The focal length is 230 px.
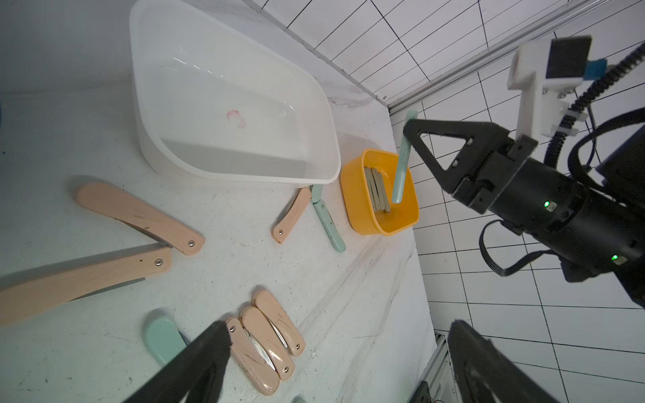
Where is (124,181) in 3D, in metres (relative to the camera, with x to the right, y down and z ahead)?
(-0.185, -0.018, 0.199)

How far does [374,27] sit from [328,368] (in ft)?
2.04

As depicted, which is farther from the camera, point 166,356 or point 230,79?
point 230,79

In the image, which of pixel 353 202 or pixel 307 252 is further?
pixel 353 202

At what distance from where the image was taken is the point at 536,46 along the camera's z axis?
0.623 feet

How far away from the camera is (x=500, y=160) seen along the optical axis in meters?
0.19

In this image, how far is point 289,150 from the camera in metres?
0.36

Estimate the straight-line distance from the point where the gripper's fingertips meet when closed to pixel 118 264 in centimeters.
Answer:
19.2

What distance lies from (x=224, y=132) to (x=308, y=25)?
32.9 centimetres

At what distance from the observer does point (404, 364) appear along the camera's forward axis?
50.0 cm

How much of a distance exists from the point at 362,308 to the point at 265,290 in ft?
0.73

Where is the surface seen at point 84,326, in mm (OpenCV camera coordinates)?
(-183, 85, 166)

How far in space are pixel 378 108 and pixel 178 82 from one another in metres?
0.55

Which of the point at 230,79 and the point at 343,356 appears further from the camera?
the point at 343,356

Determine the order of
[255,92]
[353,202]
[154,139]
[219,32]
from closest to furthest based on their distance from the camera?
[154,139]
[219,32]
[255,92]
[353,202]

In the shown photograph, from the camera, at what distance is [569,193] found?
18.7 centimetres

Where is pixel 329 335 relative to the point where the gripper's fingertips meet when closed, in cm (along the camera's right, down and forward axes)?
(-0.8, 14.1, 25.3)

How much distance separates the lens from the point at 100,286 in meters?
0.17

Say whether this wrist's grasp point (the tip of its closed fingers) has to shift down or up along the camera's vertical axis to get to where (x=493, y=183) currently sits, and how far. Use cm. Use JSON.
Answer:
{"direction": "up", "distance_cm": 6.5}

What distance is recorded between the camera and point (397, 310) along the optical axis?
52.5cm

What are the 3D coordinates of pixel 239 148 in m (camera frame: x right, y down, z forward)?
(-0.122, -0.065, 0.294)

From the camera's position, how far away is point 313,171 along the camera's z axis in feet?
1.25

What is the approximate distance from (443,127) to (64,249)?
12.75 inches

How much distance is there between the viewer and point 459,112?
70.4 centimetres

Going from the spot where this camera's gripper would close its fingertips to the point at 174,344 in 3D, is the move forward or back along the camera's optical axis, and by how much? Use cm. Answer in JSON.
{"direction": "forward", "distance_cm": 10.5}

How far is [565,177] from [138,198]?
37.7 cm

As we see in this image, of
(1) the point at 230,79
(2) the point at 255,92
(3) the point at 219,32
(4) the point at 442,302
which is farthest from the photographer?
(4) the point at 442,302
